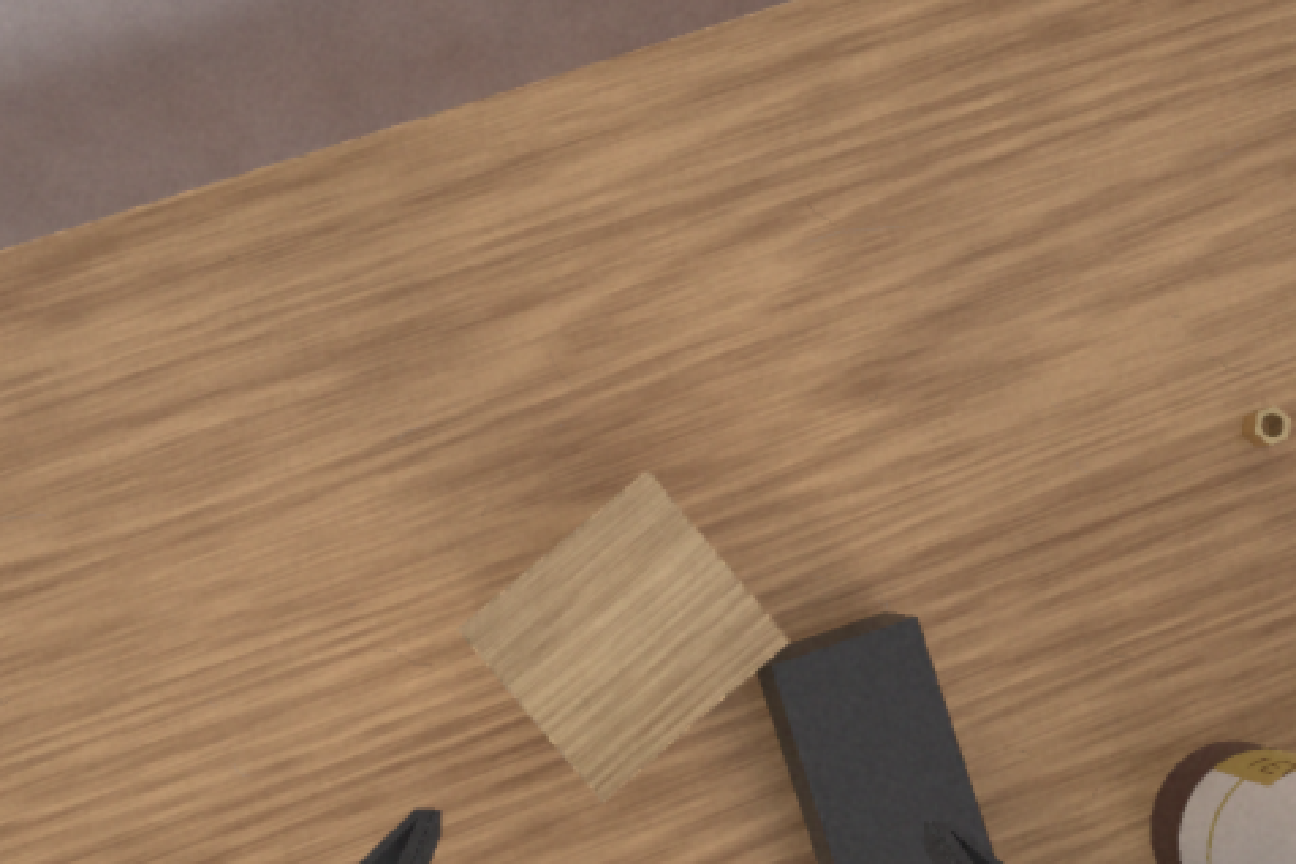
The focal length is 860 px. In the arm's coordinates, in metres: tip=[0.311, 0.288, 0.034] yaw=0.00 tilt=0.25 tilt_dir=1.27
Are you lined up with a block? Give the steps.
Block: pixel (623, 637)
Going straight down, the gripper lands at: (627, 716)
Error right in the picture ≈ -0.009 m
Error up in the picture ≈ 0.035 m
Picture right, in the arm's axes = (cos(yaw), sin(yaw)) = (cos(0.00), sin(0.00)) = (1.000, 0.000)
Picture up, in the arm's axes = (-sin(yaw), cos(yaw)) = (0.000, 1.000)
Move = error right · picture right + error up · picture up = -0.009 · (1.000, 0.000) + 0.035 · (0.000, 1.000) = (-0.009, 0.035) m
Target = tip + move = (0.311, 0.288) + (-0.009, 0.035) = (0.302, 0.323) m
Length of the move = √((-0.009)² + 0.035²) = 0.036 m
Lined up (within 0.02 m)? 0.036 ≥ 0.02, so no
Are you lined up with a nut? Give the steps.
Nut: pixel (1272, 419)
Going straight down, the gripper lands at: (627, 716)
Error right in the picture ≈ 0.238 m
Error up in the picture ≈ 0.113 m
Picture right, in the arm's axes = (cos(yaw), sin(yaw)) = (cos(0.00), sin(0.00)) = (1.000, 0.000)
Picture up, in the arm's axes = (-sin(yaw), cos(yaw)) = (0.000, 1.000)
Move = error right · picture right + error up · picture up = 0.238 · (1.000, 0.000) + 0.113 · (0.000, 1.000) = (0.238, 0.113) m
Target = tip + move = (0.311, 0.288) + (0.238, 0.113) = (0.549, 0.401) m
Length of the move = √(0.238² + 0.113²) = 0.263 m
Lined up (within 0.02 m)? 0.263 ≥ 0.02, so no
